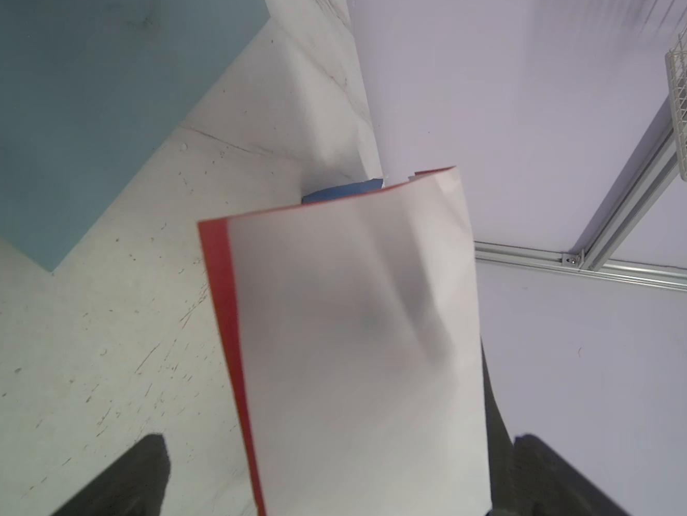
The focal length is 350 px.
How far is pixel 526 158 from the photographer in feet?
1.745

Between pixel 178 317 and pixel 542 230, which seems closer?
pixel 178 317

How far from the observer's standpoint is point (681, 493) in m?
0.527

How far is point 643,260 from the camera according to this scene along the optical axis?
64.9 centimetres

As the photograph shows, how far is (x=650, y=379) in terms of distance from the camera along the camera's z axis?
0.599m

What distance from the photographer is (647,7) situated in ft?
1.107

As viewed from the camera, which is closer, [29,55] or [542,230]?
[29,55]

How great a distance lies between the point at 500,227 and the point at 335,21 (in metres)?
0.487

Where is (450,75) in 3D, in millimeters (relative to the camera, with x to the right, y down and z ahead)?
(138, -220, 450)

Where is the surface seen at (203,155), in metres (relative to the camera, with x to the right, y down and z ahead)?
(-0.089, -0.061, 0.223)

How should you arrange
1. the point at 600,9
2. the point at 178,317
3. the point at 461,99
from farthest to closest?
the point at 461,99 > the point at 600,9 > the point at 178,317

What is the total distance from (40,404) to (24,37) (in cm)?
14.0

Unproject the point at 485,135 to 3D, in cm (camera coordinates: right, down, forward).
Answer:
(21.0, -16.9, 51.7)

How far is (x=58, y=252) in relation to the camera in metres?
0.144

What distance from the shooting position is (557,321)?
0.674 m

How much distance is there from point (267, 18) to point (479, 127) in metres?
0.354

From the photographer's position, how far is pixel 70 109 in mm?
147

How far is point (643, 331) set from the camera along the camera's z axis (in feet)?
2.075

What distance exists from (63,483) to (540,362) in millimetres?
700

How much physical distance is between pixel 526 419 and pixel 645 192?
1.275 feet

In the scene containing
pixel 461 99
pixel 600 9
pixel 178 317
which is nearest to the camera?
pixel 178 317

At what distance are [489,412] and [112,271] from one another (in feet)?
0.633

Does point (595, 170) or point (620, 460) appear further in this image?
point (620, 460)
